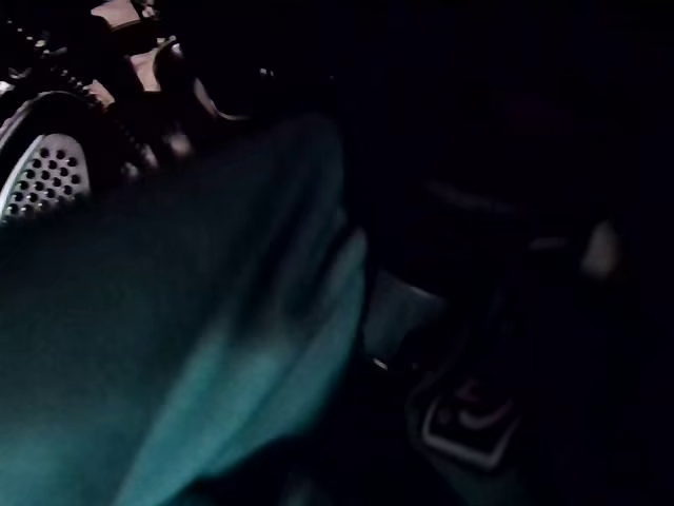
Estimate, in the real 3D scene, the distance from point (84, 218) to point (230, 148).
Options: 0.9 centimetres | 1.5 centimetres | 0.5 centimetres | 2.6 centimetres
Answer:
2.6 centimetres
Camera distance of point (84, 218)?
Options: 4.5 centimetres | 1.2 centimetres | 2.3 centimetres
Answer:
4.5 centimetres
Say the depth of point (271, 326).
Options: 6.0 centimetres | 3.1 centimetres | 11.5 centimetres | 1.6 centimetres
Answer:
6.0 centimetres
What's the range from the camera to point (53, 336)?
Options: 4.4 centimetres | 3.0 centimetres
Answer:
4.4 centimetres
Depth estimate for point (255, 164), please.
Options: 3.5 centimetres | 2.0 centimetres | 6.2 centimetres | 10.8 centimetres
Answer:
6.2 centimetres
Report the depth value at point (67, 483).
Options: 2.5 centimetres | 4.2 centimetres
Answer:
4.2 centimetres
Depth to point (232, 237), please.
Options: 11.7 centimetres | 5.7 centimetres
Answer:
5.7 centimetres
